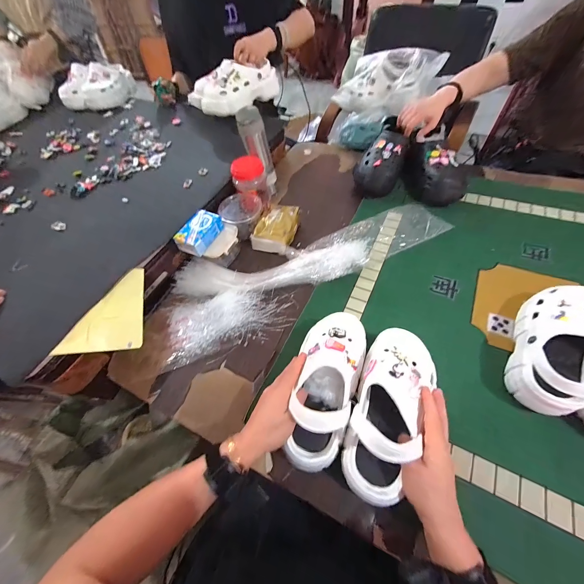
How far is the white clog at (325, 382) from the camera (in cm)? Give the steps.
Opposite edges: (342, 312), (303, 471)
Physical size ≈ 25.9 cm
Apparent size = √((342 − 303)² + (471 − 312)²) = 164 px
Focal length ≈ 270 px
Distance = focal length × physical size ÷ apparent size = 270 × 25.9 ÷ 164 = 42.6 cm
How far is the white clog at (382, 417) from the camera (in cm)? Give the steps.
Opposite edges: (411, 332), (367, 503)
Physical size ≈ 24.9 cm
Apparent size = √((411 − 367)² + (503 − 332)²) = 177 px
Distance = focal length × physical size ÷ apparent size = 270 × 24.9 ÷ 177 = 38.0 cm
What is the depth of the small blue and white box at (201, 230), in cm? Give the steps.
Opposite edges: (214, 213), (184, 252)
Physical size ≈ 12.1 cm
Apparent size = √((214 − 184)² + (252 − 213)²) = 49 px
Distance = focal length × physical size ÷ apparent size = 270 × 12.1 ÷ 49 = 66.7 cm
